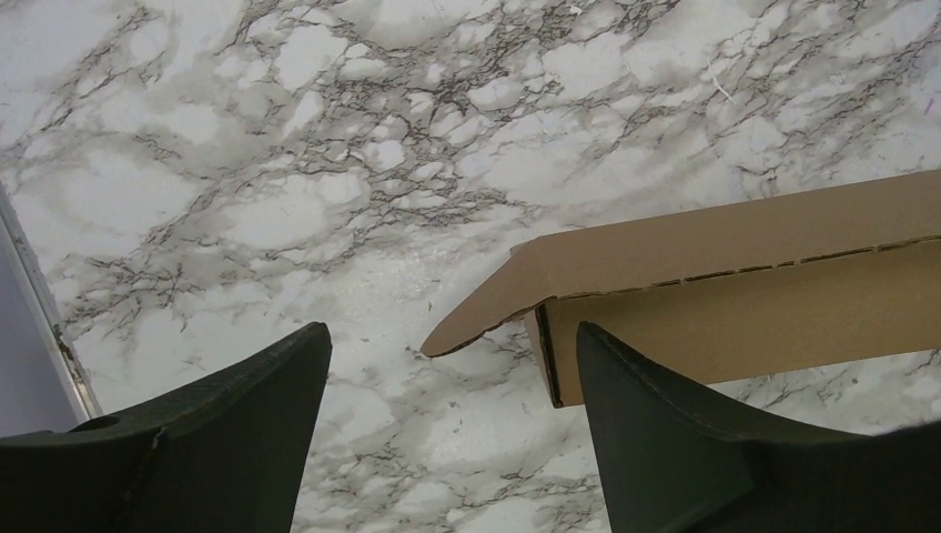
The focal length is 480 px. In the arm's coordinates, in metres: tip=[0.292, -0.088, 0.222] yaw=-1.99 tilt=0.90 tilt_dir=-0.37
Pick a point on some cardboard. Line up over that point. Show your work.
Cardboard: pixel (782, 283)
Spot straight below the gripper: (481, 305)
Error right in the image ≈ 0.116 m
Error up in the image ≈ 0.015 m
Image right, in the arm's axes = (cos(yaw), sin(yaw)) = (cos(-1.99), sin(-1.99)) = (-0.407, -0.913)
Image up, in the arm's axes = (-sin(yaw), cos(yaw)) = (0.913, -0.407)
Move = error right × image right + error up × image up = 0.116 × (-0.407, -0.913) + 0.015 × (0.913, -0.407) = (-0.034, -0.112) m
Goal = tip + move = (0.292, -0.088) + (-0.034, -0.112) = (0.258, -0.200) m
Distance to move = √((-0.034)² + (-0.112)²) = 0.117 m
Lined up before moving (within 0.02 m)? 0.117 ≥ 0.02, so no
